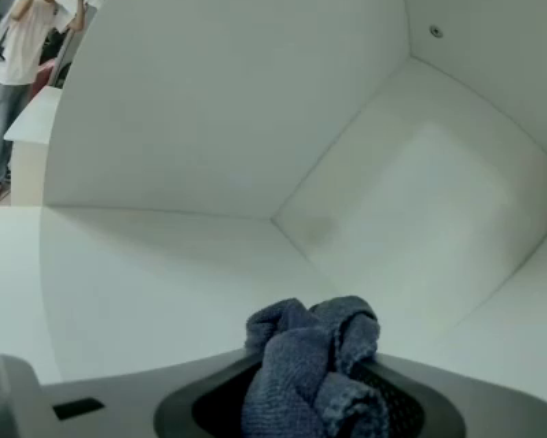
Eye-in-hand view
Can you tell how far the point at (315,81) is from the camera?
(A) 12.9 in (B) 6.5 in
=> B
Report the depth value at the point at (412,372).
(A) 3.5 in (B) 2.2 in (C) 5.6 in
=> B
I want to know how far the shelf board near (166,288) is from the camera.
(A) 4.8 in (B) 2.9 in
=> A
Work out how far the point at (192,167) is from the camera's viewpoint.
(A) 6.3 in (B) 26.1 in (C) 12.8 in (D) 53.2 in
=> A
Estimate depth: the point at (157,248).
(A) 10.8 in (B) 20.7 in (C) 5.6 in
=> C
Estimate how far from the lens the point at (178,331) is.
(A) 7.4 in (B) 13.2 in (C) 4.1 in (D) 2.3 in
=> C
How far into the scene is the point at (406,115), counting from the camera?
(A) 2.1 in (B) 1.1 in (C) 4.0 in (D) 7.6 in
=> D
